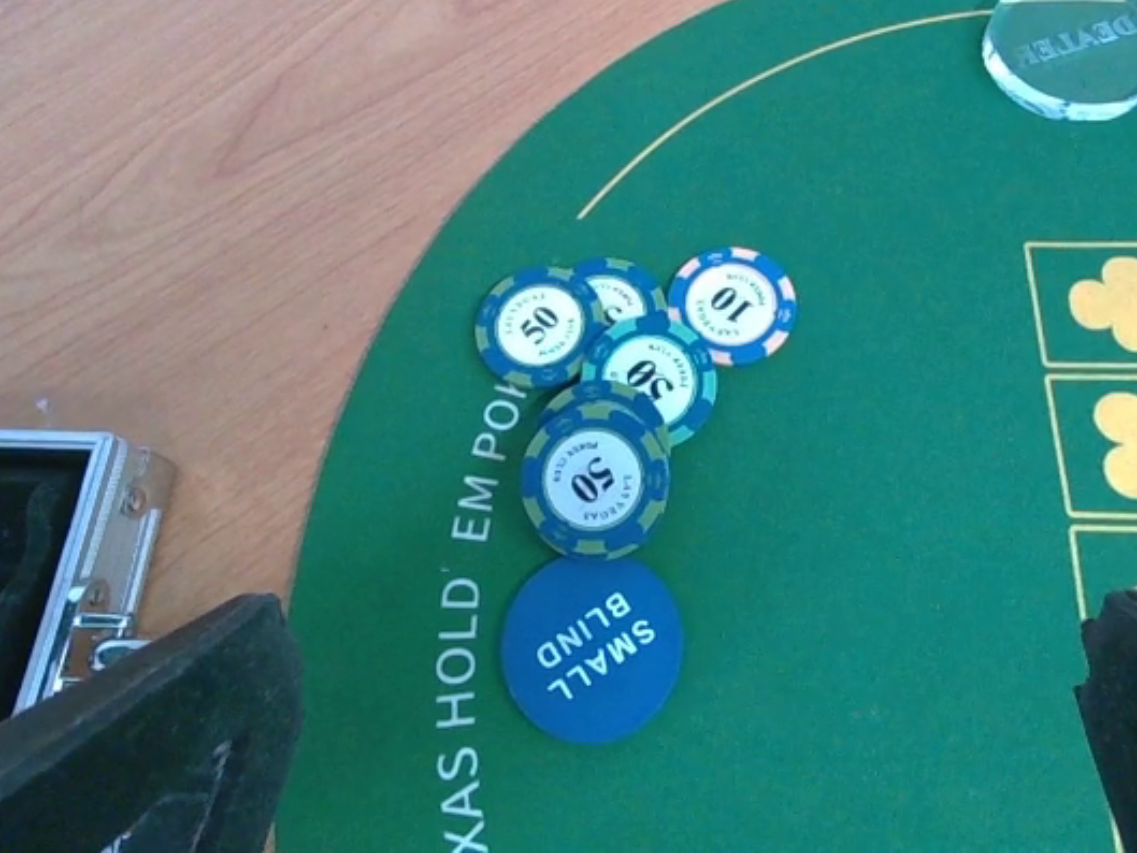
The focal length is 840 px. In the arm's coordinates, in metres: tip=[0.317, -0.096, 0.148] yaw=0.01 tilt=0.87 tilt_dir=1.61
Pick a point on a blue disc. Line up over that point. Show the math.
Blue disc: at (592, 639)
Going straight down, the gripper lands at: (703, 694)
Offset right in the image ≈ -0.029 m
Offset up in the image ≈ 0.013 m
Image right, in the arm's axes = (cos(yaw), sin(yaw)) = (cos(0.01), sin(0.01)) = (1.000, 0.010)
Image up, in the arm's axes = (-sin(yaw), cos(yaw)) = (-0.010, 1.000)
Move = offset right * image right + offset up * image up = -0.029 * (1.000, 0.010) + 0.013 * (-0.010, 1.000) = (-0.029, 0.013) m
Target = tip + move = (0.317, -0.096) + (-0.029, 0.013) = (0.288, -0.083) m
Distance to move = sqrt((-0.029)^2 + 0.013^2) = 0.032 m
Lined up already (within 0.02 m)? 0.032 >= 0.02, so no
